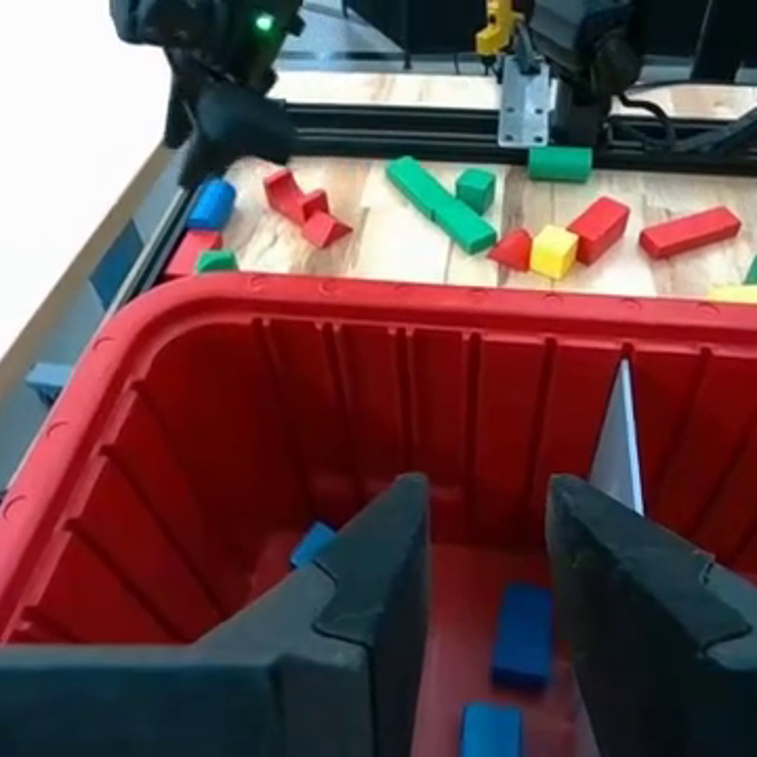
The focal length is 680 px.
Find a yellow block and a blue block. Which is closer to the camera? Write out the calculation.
Yellow block: at (554, 242), depth: about 57.9 cm
Blue block: at (520, 659), depth: about 35.9 cm
Compare the depths: 35.9 < 57.9
Closer: blue block
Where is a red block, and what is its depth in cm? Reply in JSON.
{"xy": [688, 232], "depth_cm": 60.5}
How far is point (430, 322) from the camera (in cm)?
29.2
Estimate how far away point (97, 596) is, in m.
0.252
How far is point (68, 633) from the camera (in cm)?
23.8
